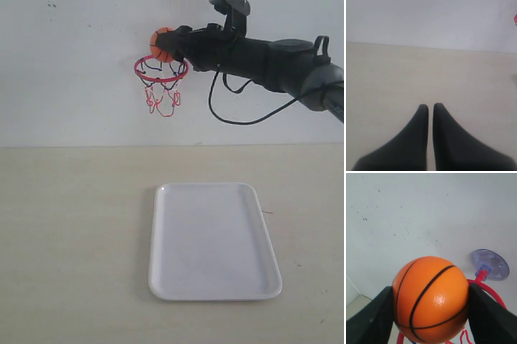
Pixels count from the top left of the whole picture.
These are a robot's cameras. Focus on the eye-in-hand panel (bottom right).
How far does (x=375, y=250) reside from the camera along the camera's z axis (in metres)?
0.37

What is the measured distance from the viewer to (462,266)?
0.21m

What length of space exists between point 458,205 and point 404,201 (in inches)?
3.05

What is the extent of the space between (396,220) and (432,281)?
0.17 meters

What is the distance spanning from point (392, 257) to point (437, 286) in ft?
0.83

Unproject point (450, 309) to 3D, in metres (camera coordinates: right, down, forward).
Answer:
(0.009, 0.025, 0.088)

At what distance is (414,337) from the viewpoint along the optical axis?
0.213 ft

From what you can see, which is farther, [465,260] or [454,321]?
[465,260]

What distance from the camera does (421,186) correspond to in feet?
0.60

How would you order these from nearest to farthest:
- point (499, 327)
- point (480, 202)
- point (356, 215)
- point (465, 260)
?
point (499, 327) < point (480, 202) < point (465, 260) < point (356, 215)

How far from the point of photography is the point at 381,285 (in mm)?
494

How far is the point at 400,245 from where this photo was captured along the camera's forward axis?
285 mm

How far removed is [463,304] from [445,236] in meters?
0.11

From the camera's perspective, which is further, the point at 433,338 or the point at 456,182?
the point at 456,182

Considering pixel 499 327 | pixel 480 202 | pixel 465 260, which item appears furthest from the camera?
pixel 465 260

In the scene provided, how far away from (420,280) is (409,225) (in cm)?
15.2

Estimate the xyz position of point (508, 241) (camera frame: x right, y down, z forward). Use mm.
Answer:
(68, -15, 155)

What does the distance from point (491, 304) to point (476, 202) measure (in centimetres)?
9.7

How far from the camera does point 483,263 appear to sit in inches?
7.39

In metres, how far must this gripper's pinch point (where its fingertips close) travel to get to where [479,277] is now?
0.08

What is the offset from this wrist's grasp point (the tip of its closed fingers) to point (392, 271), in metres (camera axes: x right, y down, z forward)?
(-0.086, -0.002, 0.258)

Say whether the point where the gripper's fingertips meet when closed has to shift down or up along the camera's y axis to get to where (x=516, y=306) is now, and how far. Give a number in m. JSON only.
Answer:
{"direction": "down", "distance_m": 0.023}

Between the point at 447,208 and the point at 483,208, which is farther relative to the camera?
the point at 447,208

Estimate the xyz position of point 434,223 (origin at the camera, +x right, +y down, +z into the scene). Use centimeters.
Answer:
(0.3, -4.1, 20.3)

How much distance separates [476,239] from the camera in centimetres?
17.6

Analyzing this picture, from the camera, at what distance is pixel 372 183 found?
0.773 feet

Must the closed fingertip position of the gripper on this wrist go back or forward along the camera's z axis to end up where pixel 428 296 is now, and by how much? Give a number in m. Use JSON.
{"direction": "back", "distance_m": 0.027}
